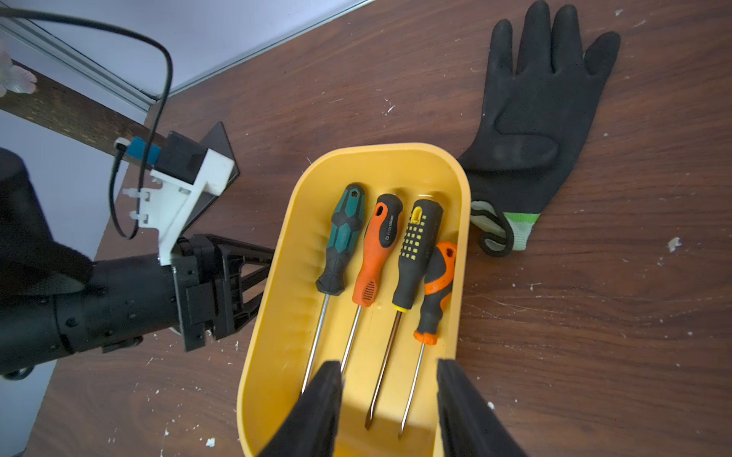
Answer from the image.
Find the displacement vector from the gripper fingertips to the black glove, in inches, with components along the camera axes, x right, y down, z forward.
(5.4, -6.1, 5.1)

